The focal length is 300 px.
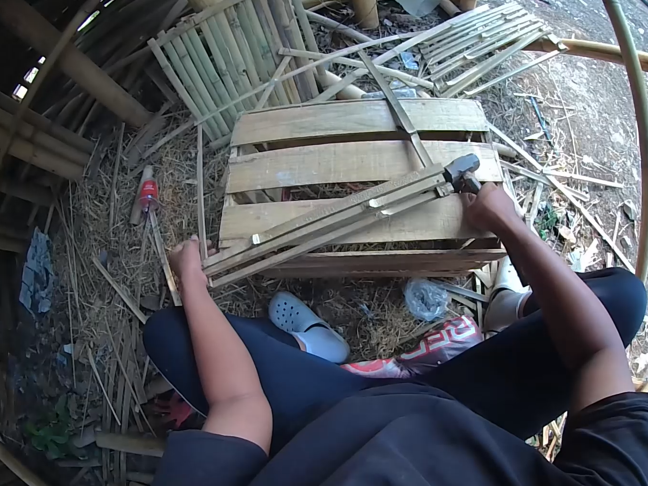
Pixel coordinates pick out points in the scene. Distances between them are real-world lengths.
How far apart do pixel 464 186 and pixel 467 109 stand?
0.23 m

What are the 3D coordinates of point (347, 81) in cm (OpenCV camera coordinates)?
(7.6, -58.2, 94.6)

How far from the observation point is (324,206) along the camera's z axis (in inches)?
21.94

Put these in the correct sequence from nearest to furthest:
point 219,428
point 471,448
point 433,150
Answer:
1. point 471,448
2. point 219,428
3. point 433,150

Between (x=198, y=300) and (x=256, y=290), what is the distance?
44.8 cm

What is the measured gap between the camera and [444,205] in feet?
1.74

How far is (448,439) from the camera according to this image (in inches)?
9.13

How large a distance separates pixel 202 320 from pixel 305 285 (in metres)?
0.47

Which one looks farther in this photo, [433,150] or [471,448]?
[433,150]

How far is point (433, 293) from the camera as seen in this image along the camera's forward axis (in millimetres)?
780

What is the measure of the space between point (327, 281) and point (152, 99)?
4.058 ft

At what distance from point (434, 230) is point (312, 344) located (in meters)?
0.42

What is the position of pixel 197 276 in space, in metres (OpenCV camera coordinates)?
(-0.240, 0.062, 0.521)

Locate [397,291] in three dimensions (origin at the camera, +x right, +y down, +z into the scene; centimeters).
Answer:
(21.8, 14.4, 84.6)

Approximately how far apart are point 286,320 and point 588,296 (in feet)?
2.42

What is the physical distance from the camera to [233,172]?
0.63 meters

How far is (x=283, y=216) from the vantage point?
0.58 meters

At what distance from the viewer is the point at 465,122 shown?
56.6 cm

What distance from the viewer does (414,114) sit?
59.1cm

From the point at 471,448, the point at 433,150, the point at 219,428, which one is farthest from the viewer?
the point at 433,150

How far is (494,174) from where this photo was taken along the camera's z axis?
0.53 meters

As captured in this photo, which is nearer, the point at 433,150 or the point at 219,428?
the point at 219,428
